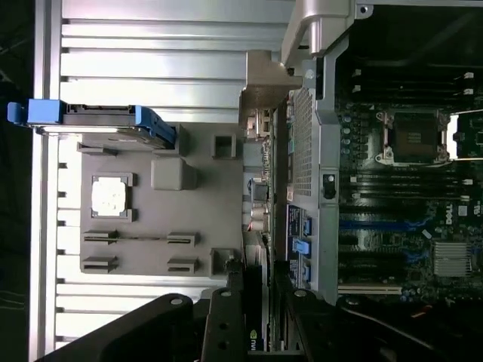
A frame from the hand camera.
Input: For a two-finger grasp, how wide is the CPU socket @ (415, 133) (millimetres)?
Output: 80
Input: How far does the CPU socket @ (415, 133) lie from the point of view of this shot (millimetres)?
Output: 386
